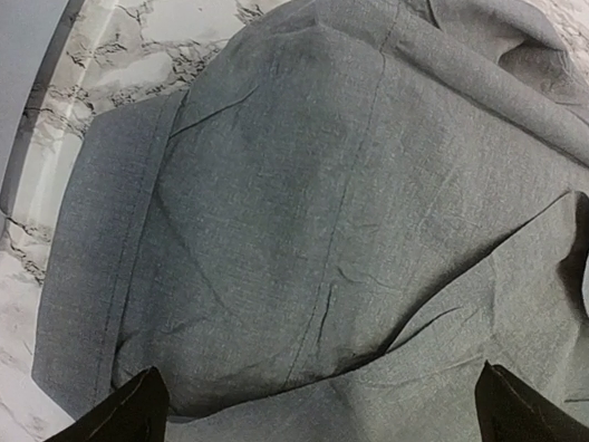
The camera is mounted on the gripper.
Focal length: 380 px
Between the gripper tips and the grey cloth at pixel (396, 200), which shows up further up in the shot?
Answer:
The grey cloth at pixel (396, 200) is further up in the shot.
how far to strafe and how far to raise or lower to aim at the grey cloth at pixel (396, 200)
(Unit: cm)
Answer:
Translate 3.6 cm to the right and 1.3 cm up.
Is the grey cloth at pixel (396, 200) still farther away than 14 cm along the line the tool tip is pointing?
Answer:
No
